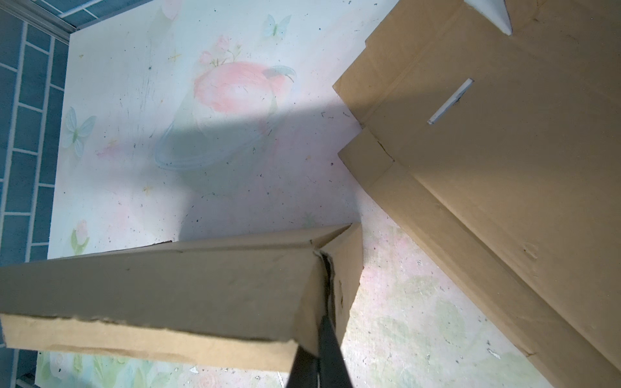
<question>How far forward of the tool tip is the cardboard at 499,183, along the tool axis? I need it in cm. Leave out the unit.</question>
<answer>13.9</answer>
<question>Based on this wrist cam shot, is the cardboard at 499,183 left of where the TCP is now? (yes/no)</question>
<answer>no</answer>
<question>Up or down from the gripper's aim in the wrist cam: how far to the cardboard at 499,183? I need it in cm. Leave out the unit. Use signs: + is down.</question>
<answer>-0.6</answer>
